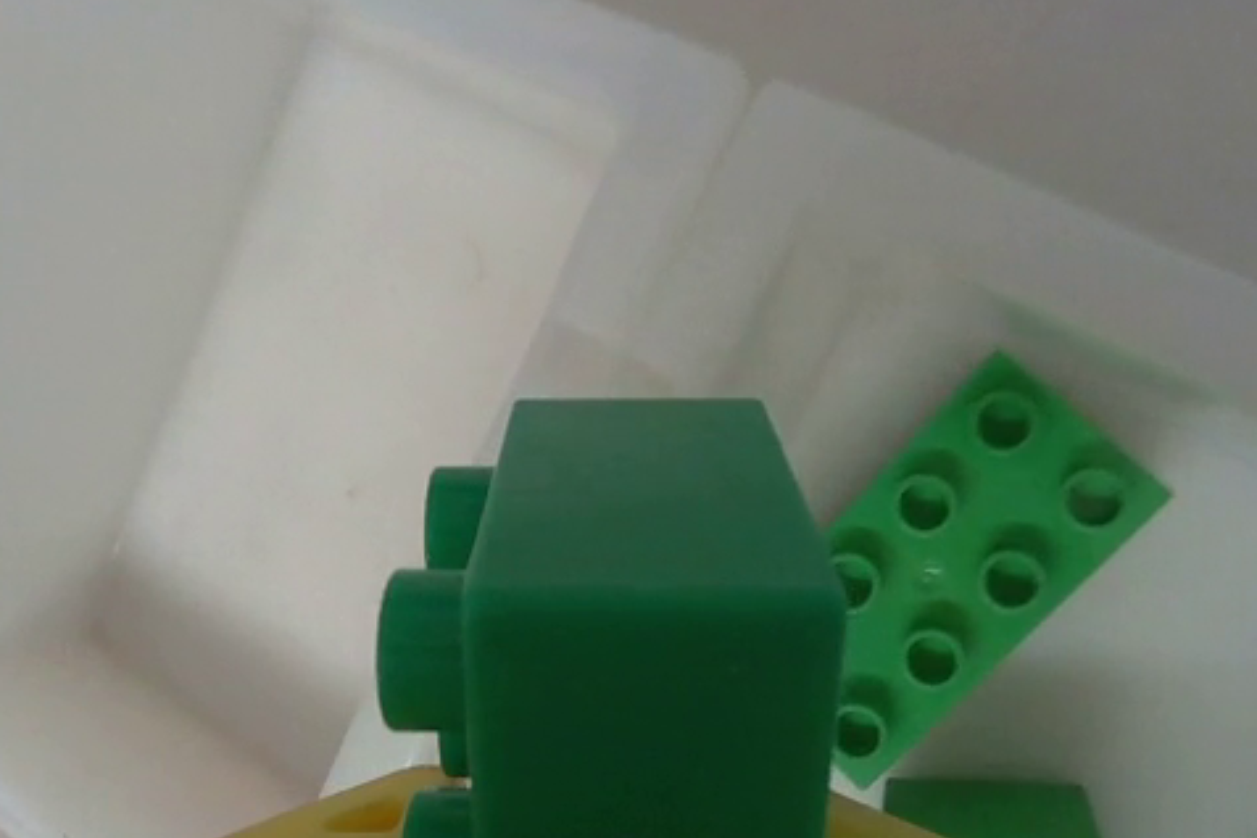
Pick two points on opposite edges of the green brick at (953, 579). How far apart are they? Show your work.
Real size ~ 3.0 cm
Edge pixels: (865, 491), (1016, 642)
Size in the image = sqrt((1016 - 865)**2 + (642 - 491)**2) = 214 px
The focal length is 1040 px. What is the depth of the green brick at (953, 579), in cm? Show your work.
Distance from the camera = focal length * real size / size in the image = 1040 * 3.0 / 214 = 14.6 cm
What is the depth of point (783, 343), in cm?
17.1
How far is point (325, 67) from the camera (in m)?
0.21
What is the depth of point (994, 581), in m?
0.15
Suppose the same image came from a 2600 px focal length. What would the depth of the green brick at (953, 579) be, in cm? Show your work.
Distance from the camera = focal length * real size / size in the image = 2600 * 3.0 / 214 = 36.4 cm
